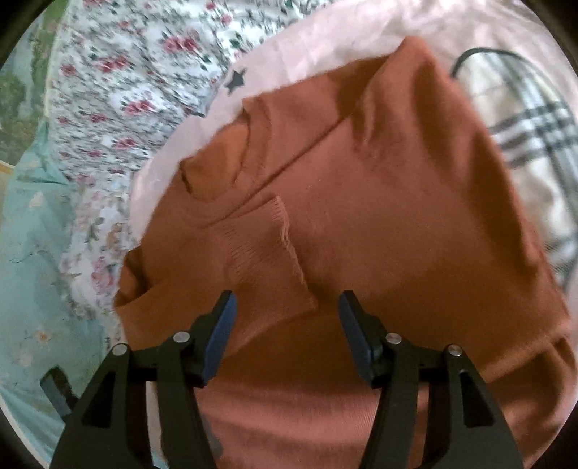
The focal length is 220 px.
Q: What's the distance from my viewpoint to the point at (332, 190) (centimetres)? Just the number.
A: 14.6
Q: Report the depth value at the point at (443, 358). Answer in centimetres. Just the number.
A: 6.2
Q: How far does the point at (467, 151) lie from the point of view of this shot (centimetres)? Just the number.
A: 8.5
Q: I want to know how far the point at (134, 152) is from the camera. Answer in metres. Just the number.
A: 0.394
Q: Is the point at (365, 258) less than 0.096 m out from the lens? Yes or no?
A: No
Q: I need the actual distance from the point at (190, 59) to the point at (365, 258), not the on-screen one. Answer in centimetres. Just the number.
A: 34.3
